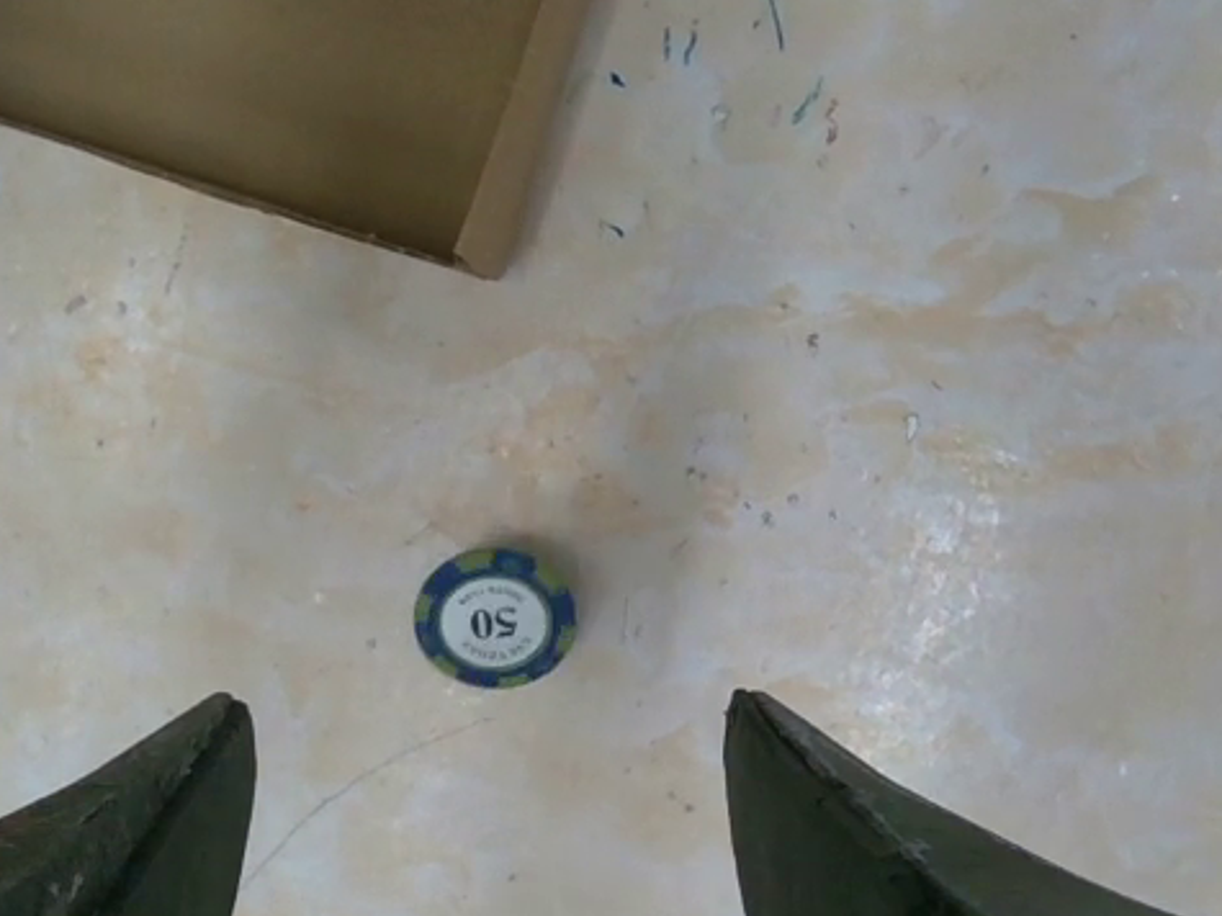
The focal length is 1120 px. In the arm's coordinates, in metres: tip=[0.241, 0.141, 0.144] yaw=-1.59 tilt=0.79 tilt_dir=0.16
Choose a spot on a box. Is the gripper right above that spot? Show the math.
Box: at (315, 75)
Going straight down, the gripper lands at: (589, 594)
Error right in the image ≈ -0.067 m
Error up in the image ≈ 0.127 m
Image right, in the arm's axes = (cos(yaw), sin(yaw)) = (cos(-1.59), sin(-1.59)) = (-0.019, -1.000)
Image up, in the arm's axes = (-sin(yaw), cos(yaw)) = (1.000, -0.019)
Move = error right × image right + error up × image up = -0.067 × (-0.019, -1.000) + 0.127 × (1.000, -0.019) = (0.128, 0.065) m
Goal = tip + move = (0.241, 0.141) + (0.128, 0.065) = (0.369, 0.206) m
Length of the move = √(0.128² + 0.065²) = 0.144 m
Lined up (within 0.02 m)? 0.144 ≥ 0.02, so no
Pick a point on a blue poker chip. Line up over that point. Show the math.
Blue poker chip: at (497, 605)
Going straight down, the gripper lands at: (589, 594)
Error right in the image ≈ -0.022 m
Error up in the image ≈ -0.002 m
Image right, in the arm's axes = (cos(yaw), sin(yaw)) = (cos(-1.59), sin(-1.59)) = (-0.019, -1.000)
Image up, in the arm's axes = (-sin(yaw), cos(yaw)) = (1.000, -0.019)
Move = error right × image right + error up × image up = -0.022 × (-0.019, -1.000) + (-0.002) × (1.000, -0.019) = (-0.002, 0.022) m
Goal = tip + move = (0.241, 0.141) + (-0.002, 0.022) = (0.239, 0.163) m
Length of the move = √((-0.002)² + 0.022²) = 0.022 m
Already lined up (within 0.02 m)? 0.022 ≥ 0.02, so no
